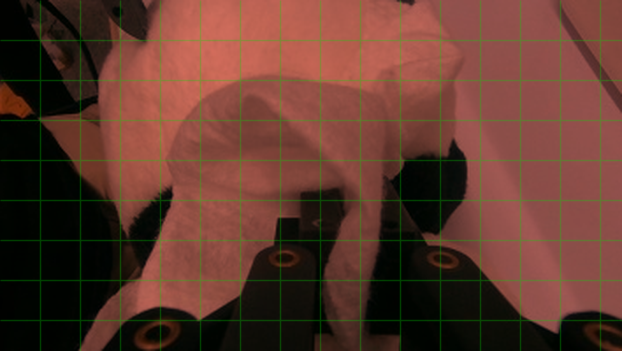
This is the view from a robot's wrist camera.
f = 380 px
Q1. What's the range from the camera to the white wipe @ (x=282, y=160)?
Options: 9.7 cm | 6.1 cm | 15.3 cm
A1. 9.7 cm

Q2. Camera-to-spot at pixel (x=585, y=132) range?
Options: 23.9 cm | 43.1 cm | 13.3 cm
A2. 23.9 cm

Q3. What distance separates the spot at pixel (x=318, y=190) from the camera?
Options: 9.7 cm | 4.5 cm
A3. 9.7 cm

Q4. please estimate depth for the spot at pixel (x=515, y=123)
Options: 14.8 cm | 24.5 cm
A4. 24.5 cm

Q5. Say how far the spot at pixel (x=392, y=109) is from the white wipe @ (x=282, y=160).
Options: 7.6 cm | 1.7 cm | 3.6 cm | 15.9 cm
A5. 3.6 cm

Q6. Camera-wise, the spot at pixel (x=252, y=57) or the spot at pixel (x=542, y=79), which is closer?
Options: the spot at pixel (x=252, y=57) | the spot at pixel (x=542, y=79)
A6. the spot at pixel (x=252, y=57)

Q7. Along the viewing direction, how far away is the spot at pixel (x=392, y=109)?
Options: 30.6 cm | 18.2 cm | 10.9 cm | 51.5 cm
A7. 10.9 cm

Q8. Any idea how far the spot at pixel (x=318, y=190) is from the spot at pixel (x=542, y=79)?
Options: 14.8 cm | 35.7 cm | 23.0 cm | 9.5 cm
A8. 23.0 cm

